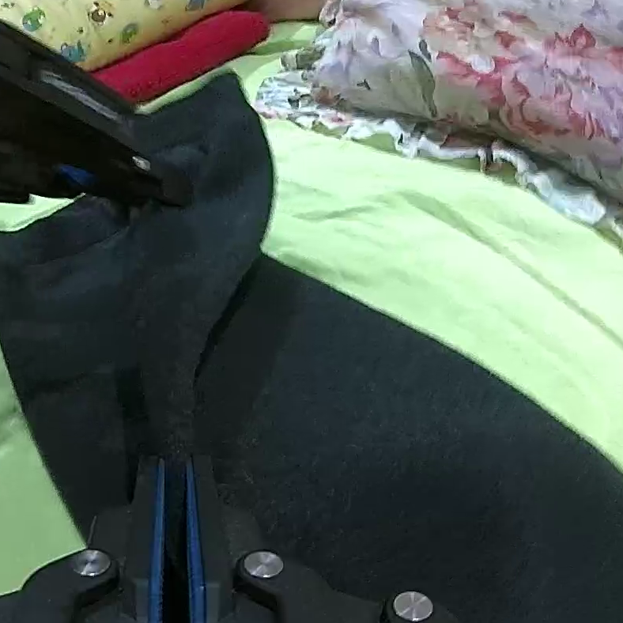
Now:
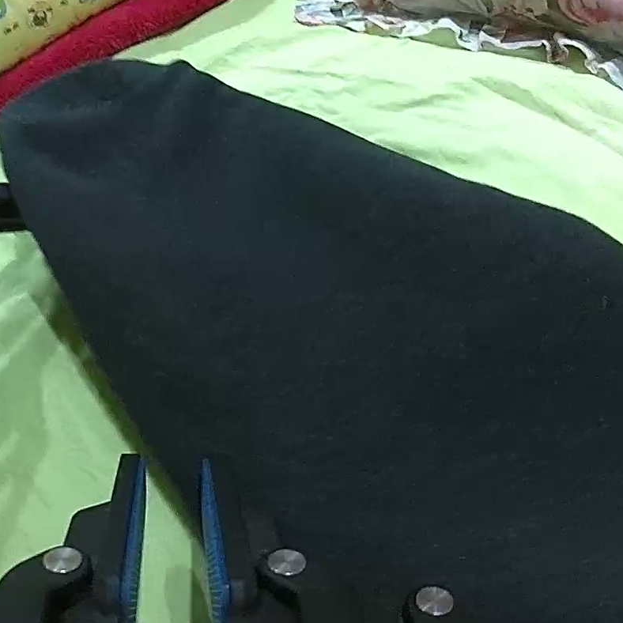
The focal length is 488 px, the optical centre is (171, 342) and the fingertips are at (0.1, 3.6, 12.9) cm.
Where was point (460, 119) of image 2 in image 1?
[371, 235]
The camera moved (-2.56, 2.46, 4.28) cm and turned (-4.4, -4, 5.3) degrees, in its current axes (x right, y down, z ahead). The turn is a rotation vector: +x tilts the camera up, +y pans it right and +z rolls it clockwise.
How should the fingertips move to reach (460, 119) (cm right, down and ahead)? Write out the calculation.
In image 1: (371, 235)
Lens distortion: too large to triangulate
Estimated depth ≈ 20.2 cm
Right of the camera ≈ 15.1 cm
Down from the camera ≈ -11.6 cm
From the fingertips = (right, down, depth) - fingertips = (15.1, -11.6, 20.2) - (0.1, 3.6, 12.9) = (15.0, -15.2, 7.3) cm
Would the fingertips close on that exact spot? no
